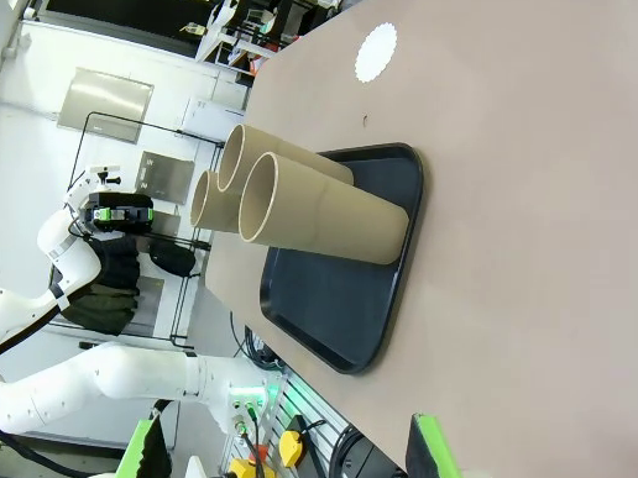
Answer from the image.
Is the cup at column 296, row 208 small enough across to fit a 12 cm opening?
yes
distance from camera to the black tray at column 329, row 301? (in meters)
About 0.561 m from the camera.
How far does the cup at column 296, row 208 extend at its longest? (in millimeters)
Somewhere around 168 mm.
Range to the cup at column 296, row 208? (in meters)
0.377 m from the camera.
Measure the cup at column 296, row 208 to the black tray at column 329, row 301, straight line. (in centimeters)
Roughly 20.7 cm in a straight line.
